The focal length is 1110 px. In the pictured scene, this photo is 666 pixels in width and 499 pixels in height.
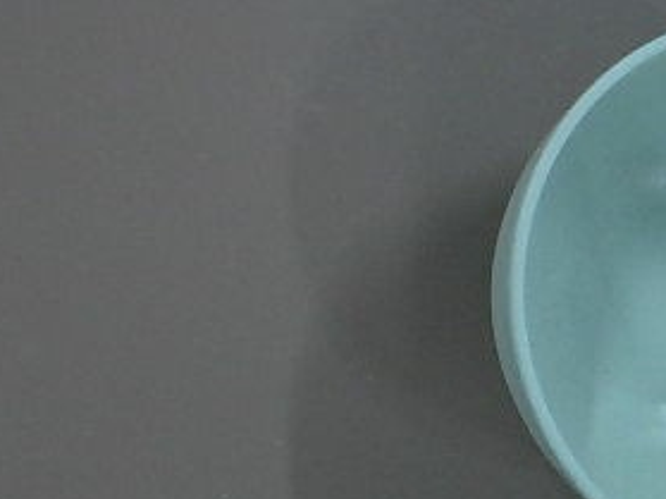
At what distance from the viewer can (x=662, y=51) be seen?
0.896 feet

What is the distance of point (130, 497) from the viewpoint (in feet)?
0.943

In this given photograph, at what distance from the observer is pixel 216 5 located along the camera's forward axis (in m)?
0.304

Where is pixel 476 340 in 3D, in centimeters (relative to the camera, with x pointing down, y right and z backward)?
(2.5, 3.9, -31.5)

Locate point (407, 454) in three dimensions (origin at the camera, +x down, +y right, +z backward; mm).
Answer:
(56, 20, -307)

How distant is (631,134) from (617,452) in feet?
0.279

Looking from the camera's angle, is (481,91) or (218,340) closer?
(218,340)

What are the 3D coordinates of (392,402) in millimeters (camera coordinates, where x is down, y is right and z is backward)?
(42, 16, -308)

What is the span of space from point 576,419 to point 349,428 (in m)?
0.061

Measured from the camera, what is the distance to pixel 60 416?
285 millimetres

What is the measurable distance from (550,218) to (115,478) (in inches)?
5.35

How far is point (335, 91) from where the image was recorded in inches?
12.22

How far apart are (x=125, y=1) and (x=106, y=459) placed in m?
0.123

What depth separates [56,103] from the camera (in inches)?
11.45

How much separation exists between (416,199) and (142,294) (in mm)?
81

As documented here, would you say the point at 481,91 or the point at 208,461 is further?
the point at 481,91

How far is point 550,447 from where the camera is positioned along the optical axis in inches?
10.35

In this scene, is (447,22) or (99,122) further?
(447,22)

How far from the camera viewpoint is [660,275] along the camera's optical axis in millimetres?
328

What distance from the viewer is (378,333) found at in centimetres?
30.8

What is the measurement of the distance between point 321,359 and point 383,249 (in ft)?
0.115
